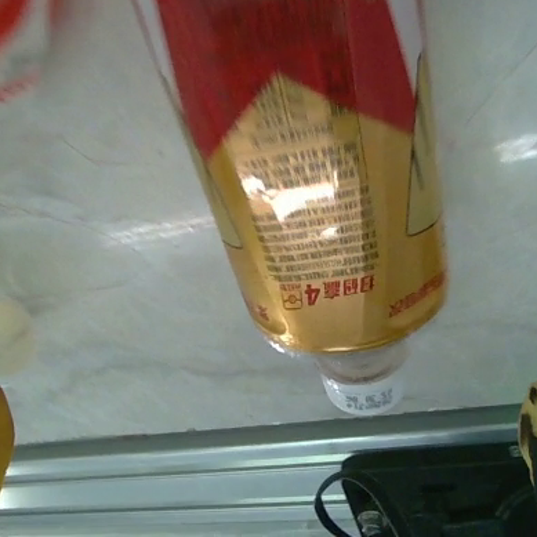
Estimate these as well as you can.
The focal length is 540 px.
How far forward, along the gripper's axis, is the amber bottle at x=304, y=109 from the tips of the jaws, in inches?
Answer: 2 inches in the pointing direction.
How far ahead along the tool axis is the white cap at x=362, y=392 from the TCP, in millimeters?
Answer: Around 65 millimeters forward.
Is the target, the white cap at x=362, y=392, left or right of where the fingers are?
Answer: That's right.
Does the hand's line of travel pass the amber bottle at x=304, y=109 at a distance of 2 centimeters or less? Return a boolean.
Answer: False
